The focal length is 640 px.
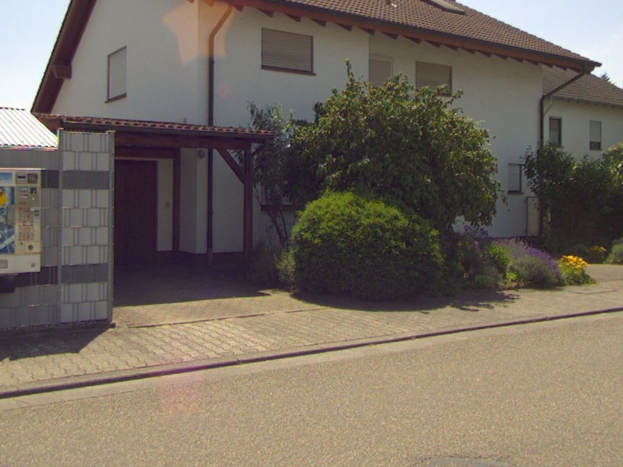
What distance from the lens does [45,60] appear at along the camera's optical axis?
19.7 metres

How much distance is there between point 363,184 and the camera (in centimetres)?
1021

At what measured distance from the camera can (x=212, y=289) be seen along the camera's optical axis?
977 cm

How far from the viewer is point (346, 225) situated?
942 centimetres

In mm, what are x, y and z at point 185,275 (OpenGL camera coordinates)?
(-2278, -737, -11417)

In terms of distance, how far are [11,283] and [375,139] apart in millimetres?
6367

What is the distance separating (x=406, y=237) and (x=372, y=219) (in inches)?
22.1

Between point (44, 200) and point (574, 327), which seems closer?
point (44, 200)

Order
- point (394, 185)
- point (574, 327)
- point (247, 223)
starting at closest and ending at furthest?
point (574, 327), point (394, 185), point (247, 223)

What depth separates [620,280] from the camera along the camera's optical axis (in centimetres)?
1228

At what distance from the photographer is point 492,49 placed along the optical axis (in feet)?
59.2

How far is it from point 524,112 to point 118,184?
13406 mm

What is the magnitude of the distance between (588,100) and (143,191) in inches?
988

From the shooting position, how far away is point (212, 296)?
9.12 meters

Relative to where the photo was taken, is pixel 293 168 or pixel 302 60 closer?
pixel 293 168

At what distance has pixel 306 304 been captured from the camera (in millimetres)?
8770

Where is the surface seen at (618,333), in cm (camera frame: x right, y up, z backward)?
(332, -103, -776)

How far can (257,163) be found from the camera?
1248 cm

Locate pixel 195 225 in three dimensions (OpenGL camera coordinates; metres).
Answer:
(-2.44, 0.15, -13.26)

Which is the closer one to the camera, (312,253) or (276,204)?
(312,253)

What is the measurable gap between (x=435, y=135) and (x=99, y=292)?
5.99m

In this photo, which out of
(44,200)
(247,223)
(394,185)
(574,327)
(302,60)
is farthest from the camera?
(302,60)

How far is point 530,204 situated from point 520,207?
0.47 metres
